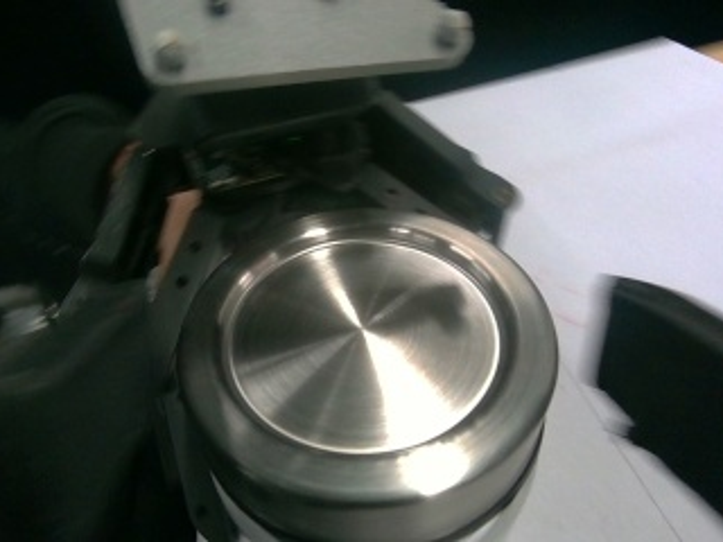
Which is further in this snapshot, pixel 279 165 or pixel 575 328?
pixel 575 328

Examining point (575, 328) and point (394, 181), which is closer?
point (394, 181)

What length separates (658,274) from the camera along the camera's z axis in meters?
0.304

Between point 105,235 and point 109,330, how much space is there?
66mm

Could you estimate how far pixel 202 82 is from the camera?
8.8cm

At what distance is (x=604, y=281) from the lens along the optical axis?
0.306 m

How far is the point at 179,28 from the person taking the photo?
86mm

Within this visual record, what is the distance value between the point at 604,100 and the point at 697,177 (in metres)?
0.127

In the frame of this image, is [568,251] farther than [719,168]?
No

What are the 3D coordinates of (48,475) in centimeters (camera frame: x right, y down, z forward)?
(-3.6, 2.3, 5.4)

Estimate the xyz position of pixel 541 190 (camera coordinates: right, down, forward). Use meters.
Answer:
(0.134, -0.060, 0.376)

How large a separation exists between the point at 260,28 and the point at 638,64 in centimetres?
51.5

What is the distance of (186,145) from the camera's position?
132mm

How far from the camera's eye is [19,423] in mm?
49

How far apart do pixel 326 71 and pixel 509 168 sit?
335mm

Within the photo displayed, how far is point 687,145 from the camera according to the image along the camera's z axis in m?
0.390

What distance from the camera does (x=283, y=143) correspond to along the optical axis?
0.136 metres
